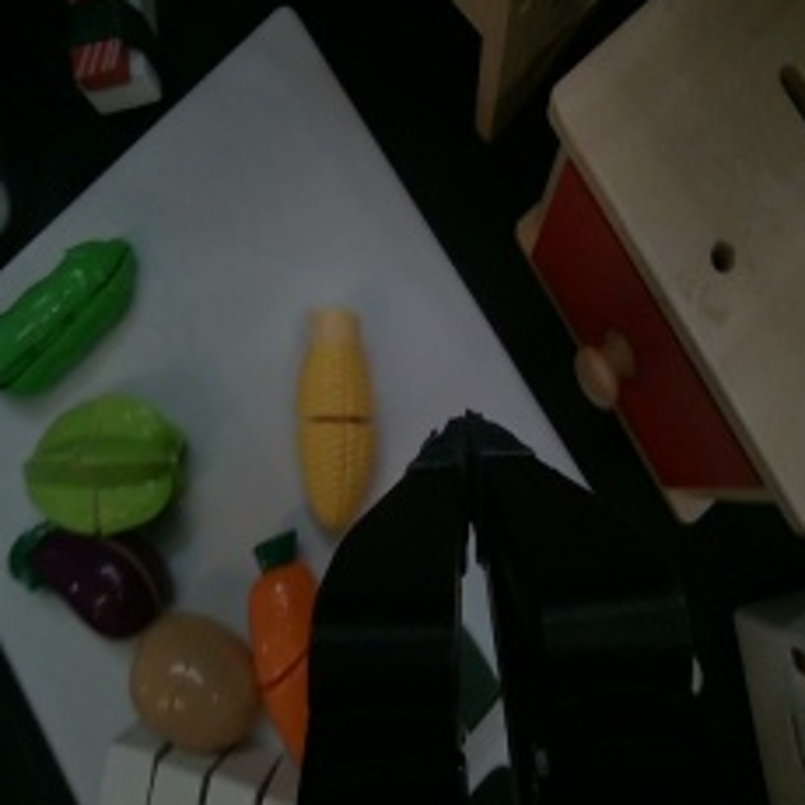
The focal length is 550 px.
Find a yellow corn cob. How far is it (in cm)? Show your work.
Location: (337, 432)
Edges: (299, 420), (369, 420)
Size in pixels = 369 - 299 = 70 px
Actual size ≈ 3.3 cm
Depth = focal length * actual size / size in pixels = 550 * 3.3 / 70 = 25.9 cm
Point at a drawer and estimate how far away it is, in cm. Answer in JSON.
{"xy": [579, 257], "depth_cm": 25.3}
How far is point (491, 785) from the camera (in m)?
0.277
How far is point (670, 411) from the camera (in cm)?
24.3
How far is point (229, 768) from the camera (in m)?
0.248
